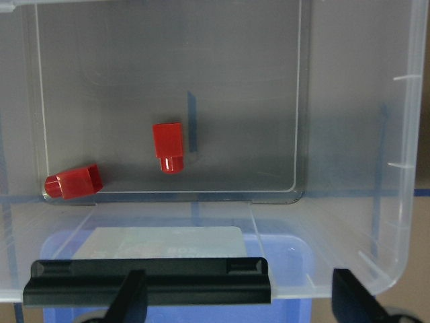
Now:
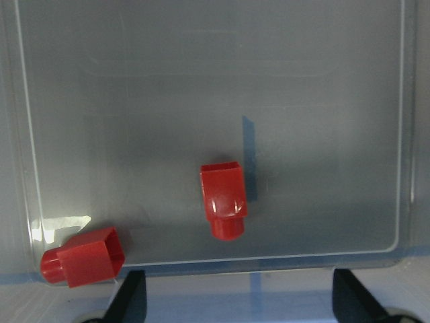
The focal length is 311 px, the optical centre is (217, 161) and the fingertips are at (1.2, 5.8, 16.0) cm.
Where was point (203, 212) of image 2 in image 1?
[155, 153]
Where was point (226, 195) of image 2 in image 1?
[169, 141]
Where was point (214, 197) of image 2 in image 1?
[161, 143]
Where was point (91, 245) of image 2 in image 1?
[79, 171]
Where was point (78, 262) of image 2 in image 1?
[70, 181]
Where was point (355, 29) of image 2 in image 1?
[266, 33]
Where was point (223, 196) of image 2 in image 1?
[167, 142]
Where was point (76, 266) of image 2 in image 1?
[69, 184]
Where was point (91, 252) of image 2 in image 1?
[78, 175]
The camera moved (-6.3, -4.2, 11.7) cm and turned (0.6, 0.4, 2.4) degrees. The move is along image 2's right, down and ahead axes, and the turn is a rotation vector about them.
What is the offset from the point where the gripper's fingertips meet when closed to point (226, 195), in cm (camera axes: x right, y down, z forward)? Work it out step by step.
Match in image 1: (169, 141)
Lens distortion: small
With the camera's turn undone = (169, 141) rotated by (-0.6, -0.4, -2.4) degrees = (166, 146)
Parallax in x = 166 - 226 = -60 px
Pixels from centre = 166 - 217 = -51 px
Depth = (focal length * move right - pixels from centre * move ahead) / parallax = (311 * (-6.3) - (-51) * 11.7) / (-60) = (-1959.3 - (-596.7)) / (-60) = -1362.6 / (-60) = 22.7 cm
Right of the camera = (x - centre x) * depth / focal length = (226 - 217) * 22.7 / 311 = 0.7 cm
Down from the camera = (y - centre y) * depth / focal length = (195 - 161) * 22.7 / 311 = 2.5 cm
From the fingertips = (right, down, depth) - fingertips = (0.7, 2.5, 22.7) - (1.2, 5.8, 16.0) = (-0.5, -3.3, 6.7) cm
Between the fingers? no
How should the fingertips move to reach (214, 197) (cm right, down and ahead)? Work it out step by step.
Match in image 1: (161, 143)
Lens distortion: small
With the camera's turn undone = (161, 143) rotated by (-0.6, -0.4, -2.4) degrees = (158, 149)
Parallax in x = 158 - 214 = -56 px
Pixels from centre = 158 - 217 = -59 px
Depth = (focal length * move right - pixels from centre * move ahead) / parallax = (311 * (-6.3) - (-59) * 11.7) / (-56) = (-1959.3 - (-690.3)) / (-56) = -1269 / (-56) = 22.7 cm
Right of the camera = (x - centre x) * depth / focal length = (214 - 217) * 22.7 / 311 = -0.2 cm
Down from the camera = (y - centre y) * depth / focal length = (197 - 161) * 22.7 / 311 = 2.6 cm
From the fingertips = (right, down, depth) - fingertips = (-0.2, 2.6, 22.7) - (1.2, 5.8, 16.0) = (-1.4, -3.2, 6.7) cm
Between the fingers? no
